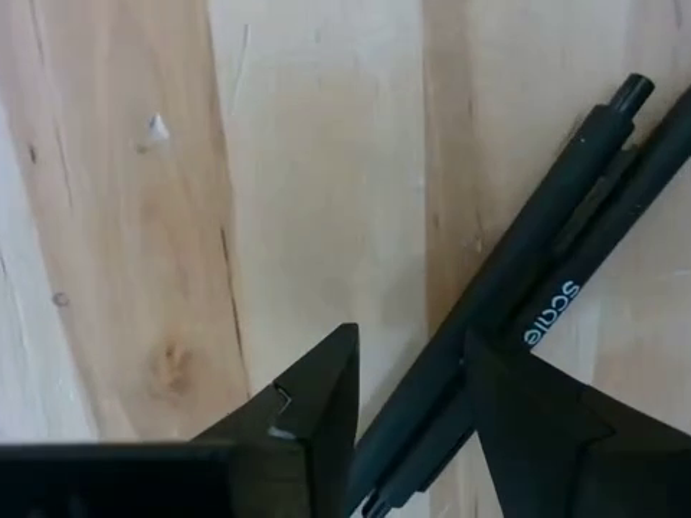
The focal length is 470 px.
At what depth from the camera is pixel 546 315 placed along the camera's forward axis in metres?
0.108

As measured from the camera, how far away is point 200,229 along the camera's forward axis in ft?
0.370

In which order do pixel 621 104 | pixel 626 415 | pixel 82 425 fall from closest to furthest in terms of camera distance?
pixel 626 415 < pixel 621 104 < pixel 82 425

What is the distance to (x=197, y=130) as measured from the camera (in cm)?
10.7

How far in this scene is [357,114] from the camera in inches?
4.29

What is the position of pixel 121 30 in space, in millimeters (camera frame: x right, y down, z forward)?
(-47, -48, 101)

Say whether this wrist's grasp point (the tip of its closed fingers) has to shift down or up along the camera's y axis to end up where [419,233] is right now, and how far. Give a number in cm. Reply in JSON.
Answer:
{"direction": "up", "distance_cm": 2.7}

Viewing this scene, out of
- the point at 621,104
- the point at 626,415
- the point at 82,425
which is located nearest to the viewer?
the point at 626,415

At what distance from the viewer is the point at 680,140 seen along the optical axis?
97 millimetres

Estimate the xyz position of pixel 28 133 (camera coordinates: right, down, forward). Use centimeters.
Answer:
(-6.9, -2.7, 10.5)

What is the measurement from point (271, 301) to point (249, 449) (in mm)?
81

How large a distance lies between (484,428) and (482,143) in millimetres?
66

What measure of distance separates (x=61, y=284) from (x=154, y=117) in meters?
0.045

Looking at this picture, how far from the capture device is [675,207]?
0.374 ft

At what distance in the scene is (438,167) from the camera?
113 mm

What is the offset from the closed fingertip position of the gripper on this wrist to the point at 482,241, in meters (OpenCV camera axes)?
(0.019, -0.025, 0.009)

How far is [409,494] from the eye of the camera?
12.4cm

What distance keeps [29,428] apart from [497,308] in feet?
0.397

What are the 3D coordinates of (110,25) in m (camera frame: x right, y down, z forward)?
(-0.050, -0.049, 0.101)

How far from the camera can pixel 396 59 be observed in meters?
0.107

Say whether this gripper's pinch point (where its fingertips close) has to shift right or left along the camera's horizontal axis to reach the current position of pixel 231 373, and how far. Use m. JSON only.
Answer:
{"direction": "left", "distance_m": 0.046}

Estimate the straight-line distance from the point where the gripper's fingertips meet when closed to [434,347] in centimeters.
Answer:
0.8

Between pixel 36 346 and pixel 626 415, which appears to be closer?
pixel 626 415

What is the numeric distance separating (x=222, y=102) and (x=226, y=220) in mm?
27

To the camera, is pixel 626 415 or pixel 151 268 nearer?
pixel 626 415

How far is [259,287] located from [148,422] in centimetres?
4.7
